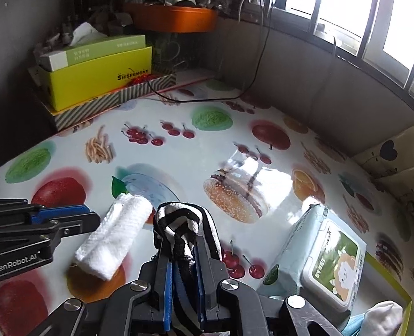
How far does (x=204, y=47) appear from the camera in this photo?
0.627 metres

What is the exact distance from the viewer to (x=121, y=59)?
1.425 ft

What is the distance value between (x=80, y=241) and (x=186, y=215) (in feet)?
0.551

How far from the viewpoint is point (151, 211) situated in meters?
0.235

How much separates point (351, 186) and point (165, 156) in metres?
0.364

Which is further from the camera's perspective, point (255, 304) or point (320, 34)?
point (320, 34)

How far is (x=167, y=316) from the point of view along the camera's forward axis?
0.061 meters

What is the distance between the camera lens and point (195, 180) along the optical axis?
0.975 ft

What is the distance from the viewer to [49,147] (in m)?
0.294

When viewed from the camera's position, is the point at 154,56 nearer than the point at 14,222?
No

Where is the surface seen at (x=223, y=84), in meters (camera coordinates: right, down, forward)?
(0.051, -0.236, 0.576)

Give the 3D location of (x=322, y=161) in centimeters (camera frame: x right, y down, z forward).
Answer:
(24.1, -1.7, 39.8)

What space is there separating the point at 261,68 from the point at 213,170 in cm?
39.4

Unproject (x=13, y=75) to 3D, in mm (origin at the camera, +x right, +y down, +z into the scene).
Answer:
(-875, -472, 628)

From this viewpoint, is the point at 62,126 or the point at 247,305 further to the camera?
the point at 62,126

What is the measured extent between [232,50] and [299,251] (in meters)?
0.584

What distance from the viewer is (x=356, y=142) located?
0.451 m

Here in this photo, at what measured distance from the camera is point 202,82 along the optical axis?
569 mm

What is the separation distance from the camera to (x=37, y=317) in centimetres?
12.4

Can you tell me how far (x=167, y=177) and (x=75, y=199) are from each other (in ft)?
0.428

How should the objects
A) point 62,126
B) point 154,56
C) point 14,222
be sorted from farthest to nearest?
point 154,56
point 62,126
point 14,222

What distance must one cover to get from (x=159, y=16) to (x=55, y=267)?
0.600 m

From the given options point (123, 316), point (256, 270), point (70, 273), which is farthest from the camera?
point (256, 270)
